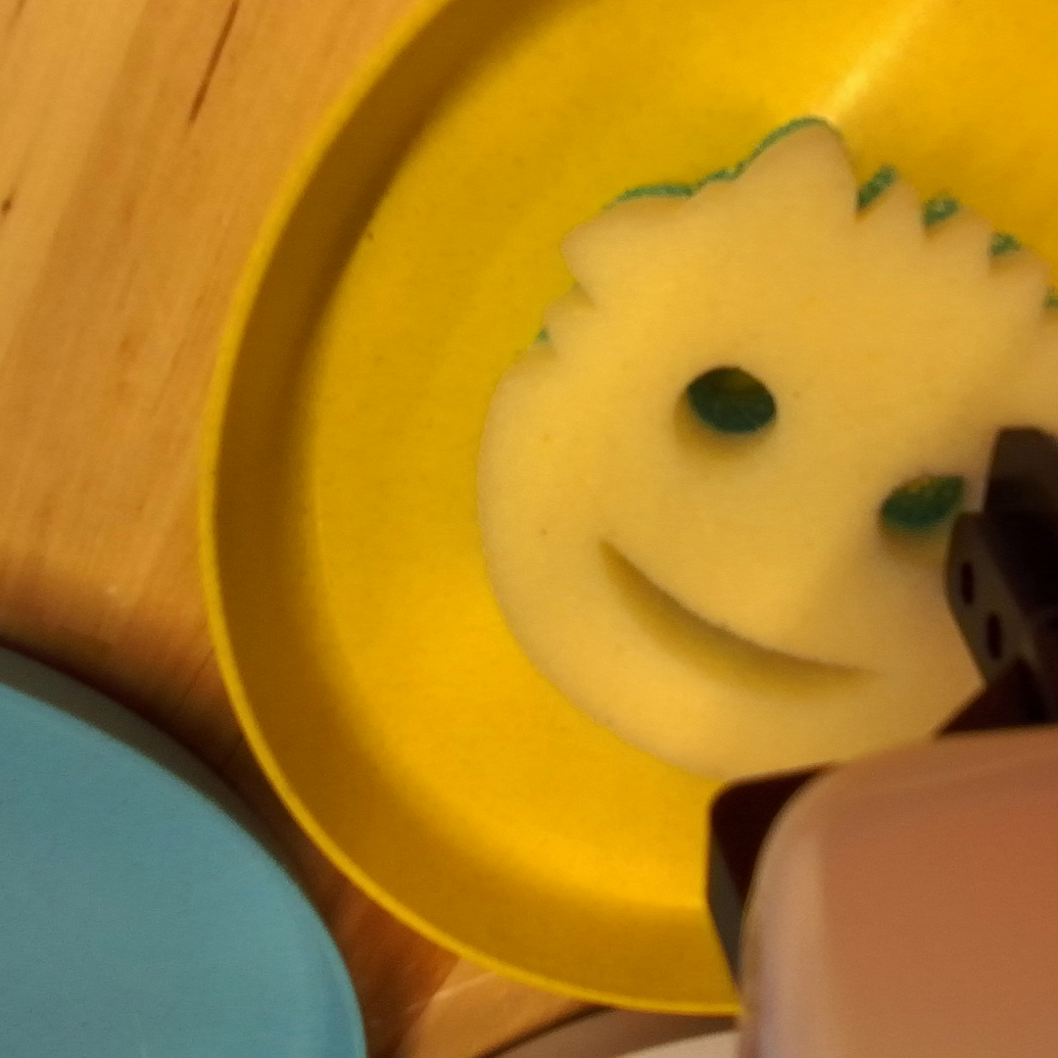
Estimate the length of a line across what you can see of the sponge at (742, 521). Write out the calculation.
Physical size ~ 9.6 cm
Edge pixels: (632, 745), (909, 185)
Size in pixels = sqrt((909 - 632)**2 + (745 - 185)**2) = 625 px
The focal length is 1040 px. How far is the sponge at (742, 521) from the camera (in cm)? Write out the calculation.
Depth = focal length * physical size / size in pixels = 1040 * 9.6 / 625 = 16.0 cm
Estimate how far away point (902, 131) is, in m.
0.185
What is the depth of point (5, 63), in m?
0.157
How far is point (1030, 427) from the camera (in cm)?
14.7
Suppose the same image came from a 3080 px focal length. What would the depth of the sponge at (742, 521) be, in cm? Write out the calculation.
Depth = focal length * physical size / size in pixels = 3080 * 9.6 / 625 = 47.3 cm
